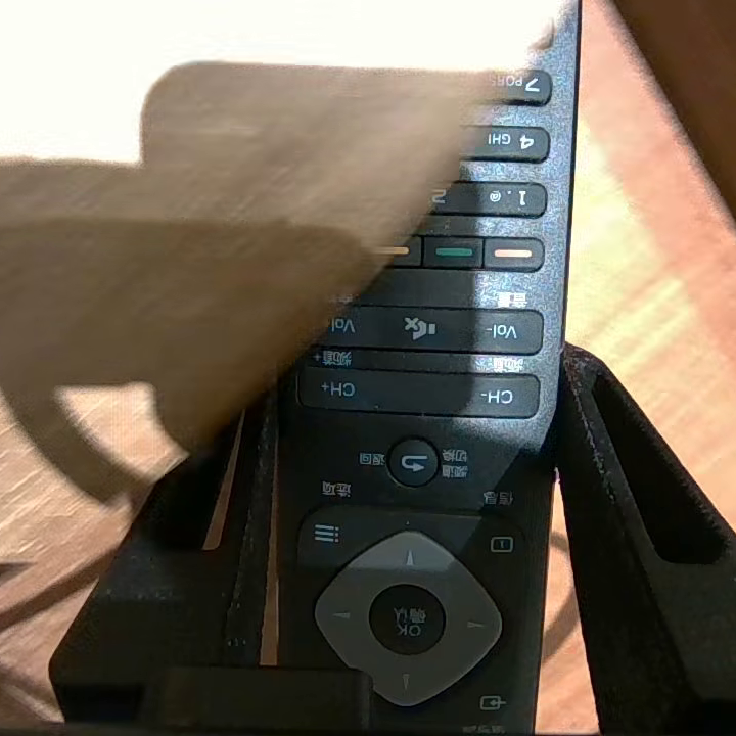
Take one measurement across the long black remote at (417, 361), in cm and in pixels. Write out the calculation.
Physical size ≈ 3.6 cm
Endpoints: (308, 354), (558, 372)
Size in the image = √((558 - 308)² + (372 - 354)²) = 251 px
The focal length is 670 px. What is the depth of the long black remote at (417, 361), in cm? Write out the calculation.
Distance = focal length × physical size / size in the image = 670 × 3.6 / 251 = 9.6 cm
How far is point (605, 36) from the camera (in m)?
0.166
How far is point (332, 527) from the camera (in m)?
0.097
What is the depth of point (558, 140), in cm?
9.5
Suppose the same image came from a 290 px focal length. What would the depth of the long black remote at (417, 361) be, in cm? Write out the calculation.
Distance = focal length × physical size / size in the image = 290 × 3.6 / 251 = 4.2 cm
